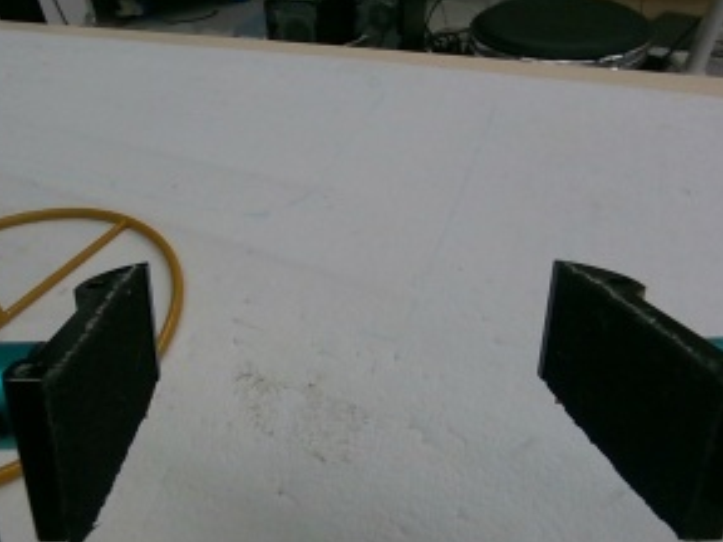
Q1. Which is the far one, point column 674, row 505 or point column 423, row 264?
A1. Point column 423, row 264.

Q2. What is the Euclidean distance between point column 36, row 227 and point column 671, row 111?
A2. 35.8 cm.

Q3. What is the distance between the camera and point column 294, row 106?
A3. 35.6 cm.

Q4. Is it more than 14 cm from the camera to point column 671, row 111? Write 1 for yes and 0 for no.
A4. 1

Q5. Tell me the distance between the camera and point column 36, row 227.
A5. 26.3 cm.

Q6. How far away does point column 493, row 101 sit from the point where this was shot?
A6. 35.3 cm.

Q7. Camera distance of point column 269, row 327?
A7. 21.6 cm.

